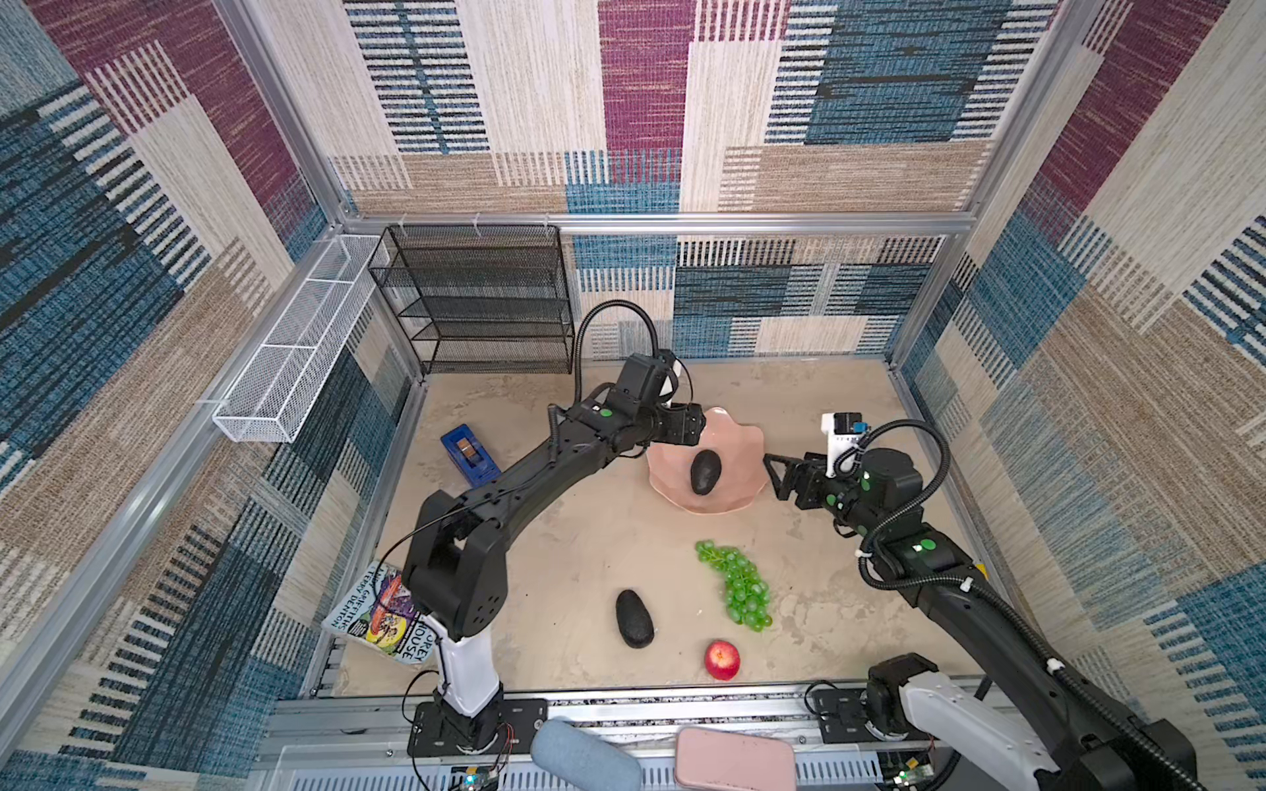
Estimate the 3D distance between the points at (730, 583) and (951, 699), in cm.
33.9
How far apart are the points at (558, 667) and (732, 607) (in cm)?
30.1
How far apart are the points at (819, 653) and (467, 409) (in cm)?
86.5
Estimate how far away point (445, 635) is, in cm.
50.3
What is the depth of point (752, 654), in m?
0.816
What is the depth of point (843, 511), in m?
0.671
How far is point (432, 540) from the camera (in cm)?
48.7
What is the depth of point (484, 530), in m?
0.474
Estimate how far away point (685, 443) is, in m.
0.777
